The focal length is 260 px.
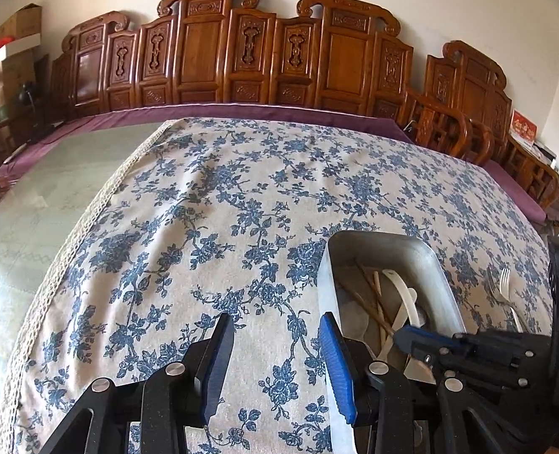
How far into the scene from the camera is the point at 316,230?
0.325 meters

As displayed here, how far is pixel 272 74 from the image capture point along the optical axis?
43.43 inches

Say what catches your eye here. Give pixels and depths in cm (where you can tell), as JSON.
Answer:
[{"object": "tray", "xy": [326, 289], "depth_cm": 21.3}, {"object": "metal fork", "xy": [503, 293]}, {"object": "floral tablecloth", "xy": [236, 205], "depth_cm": 34.8}, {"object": "glass-topped table", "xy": [39, 217]}]

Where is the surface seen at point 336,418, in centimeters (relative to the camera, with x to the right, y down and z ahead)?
(4.3, 13.8, 14.7)

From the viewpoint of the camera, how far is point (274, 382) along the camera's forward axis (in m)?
0.182

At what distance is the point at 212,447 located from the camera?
0.134 metres

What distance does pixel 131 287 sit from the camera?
231 mm

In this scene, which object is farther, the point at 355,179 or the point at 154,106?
the point at 154,106

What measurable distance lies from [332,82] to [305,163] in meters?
0.920

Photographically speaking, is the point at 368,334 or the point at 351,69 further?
the point at 351,69

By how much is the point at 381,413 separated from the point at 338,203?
0.334 metres

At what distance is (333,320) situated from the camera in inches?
4.45

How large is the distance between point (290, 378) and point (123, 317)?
16.8 centimetres

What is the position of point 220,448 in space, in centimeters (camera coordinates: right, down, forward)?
(-4.4, 16.1, 13.4)

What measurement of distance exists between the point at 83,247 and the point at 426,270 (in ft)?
1.360

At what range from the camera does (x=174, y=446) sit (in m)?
0.042

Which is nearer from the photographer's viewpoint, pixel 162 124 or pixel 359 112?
pixel 162 124

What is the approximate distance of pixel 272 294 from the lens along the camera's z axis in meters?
0.249
